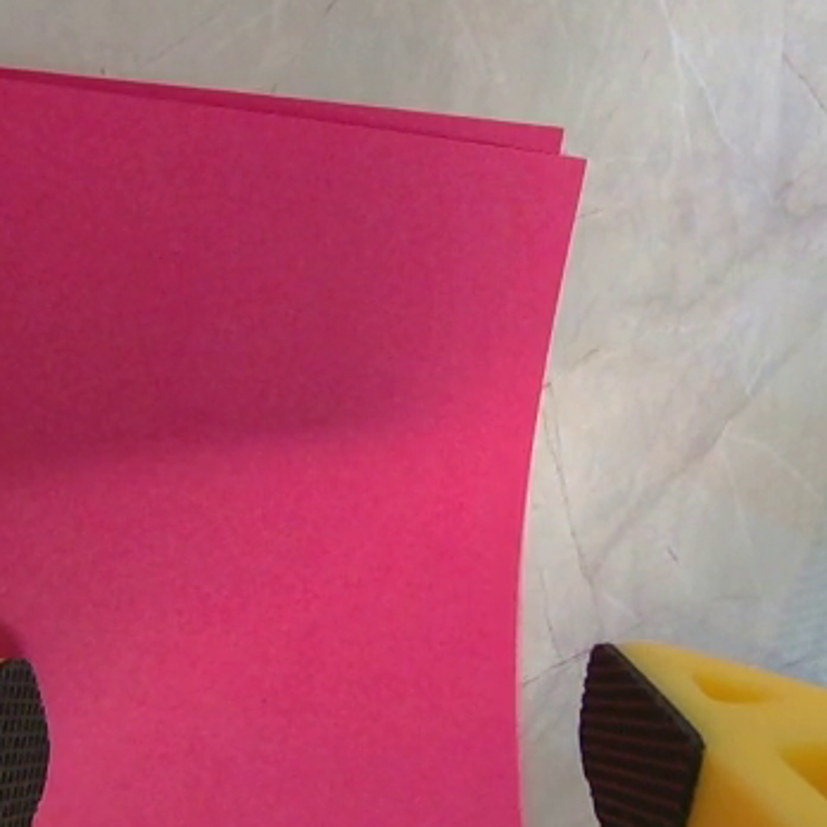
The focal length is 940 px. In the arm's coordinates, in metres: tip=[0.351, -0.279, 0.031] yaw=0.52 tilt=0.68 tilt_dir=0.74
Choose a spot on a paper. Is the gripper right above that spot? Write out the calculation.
Paper: at (143, 388)
Where the gripper would land: (219, 626)
Offset right in the picture ≈ -0.007 m
Offset up in the picture ≈ 0.030 m
Picture right, in the arm's axes = (cos(yaw), sin(yaw)) = (cos(0.52), sin(0.52)) = (0.868, 0.497)
Picture up, in the arm's axes = (-sin(yaw), cos(yaw)) = (-0.497, 0.868)
Move = offset right * picture right + offset up * picture up = -0.007 * (0.868, 0.497) + 0.030 * (-0.497, 0.868) = (-0.021, 0.023) m
Target = tip + move = (0.351, -0.279) + (-0.021, 0.023) = (0.330, -0.256) m
Distance to move = sqrt((-0.021)^2 + 0.023^2) = 0.031 m
Lined up (within 0.02 m)? 0.031 >= 0.02, so no
